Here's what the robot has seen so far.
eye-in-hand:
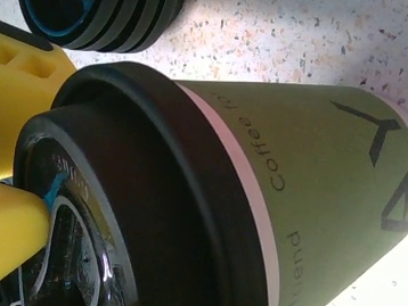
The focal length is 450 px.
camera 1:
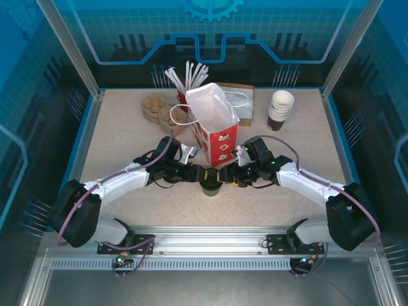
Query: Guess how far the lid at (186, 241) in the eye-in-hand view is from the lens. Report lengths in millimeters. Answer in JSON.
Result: {"result_mm": 79}
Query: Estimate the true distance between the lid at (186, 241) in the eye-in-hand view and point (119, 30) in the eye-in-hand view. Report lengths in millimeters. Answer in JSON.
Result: {"result_mm": 170}
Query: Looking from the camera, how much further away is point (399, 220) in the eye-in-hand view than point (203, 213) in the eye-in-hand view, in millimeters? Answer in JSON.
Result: {"result_mm": 54}
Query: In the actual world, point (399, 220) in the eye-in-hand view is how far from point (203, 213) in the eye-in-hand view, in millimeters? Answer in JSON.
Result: {"result_mm": 81}
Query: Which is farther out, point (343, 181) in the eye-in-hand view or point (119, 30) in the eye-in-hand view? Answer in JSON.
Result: {"result": "point (119, 30) in the eye-in-hand view"}
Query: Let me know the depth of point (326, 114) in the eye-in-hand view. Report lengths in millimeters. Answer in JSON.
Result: {"result_mm": 121}
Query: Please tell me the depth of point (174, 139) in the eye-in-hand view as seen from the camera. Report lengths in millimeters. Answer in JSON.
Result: {"result_mm": 83}
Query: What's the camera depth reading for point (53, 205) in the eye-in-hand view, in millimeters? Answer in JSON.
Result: {"result_mm": 109}
